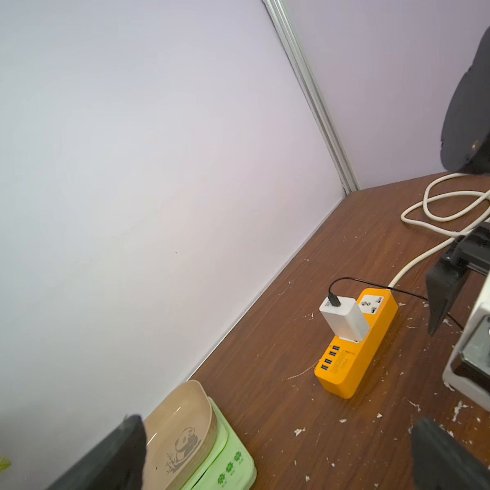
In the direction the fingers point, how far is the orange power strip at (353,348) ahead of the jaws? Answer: Approx. 0.219 metres.
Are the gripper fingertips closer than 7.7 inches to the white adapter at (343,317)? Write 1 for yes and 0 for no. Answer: 0
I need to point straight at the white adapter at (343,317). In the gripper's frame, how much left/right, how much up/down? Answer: Right 0.089 metres, down 0.131 metres.
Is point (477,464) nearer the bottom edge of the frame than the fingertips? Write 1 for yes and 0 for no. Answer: 1.
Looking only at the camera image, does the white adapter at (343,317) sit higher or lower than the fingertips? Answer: Higher.
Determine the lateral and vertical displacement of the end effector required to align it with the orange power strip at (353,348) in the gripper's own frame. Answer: Right 0.104 metres, down 0.170 metres.
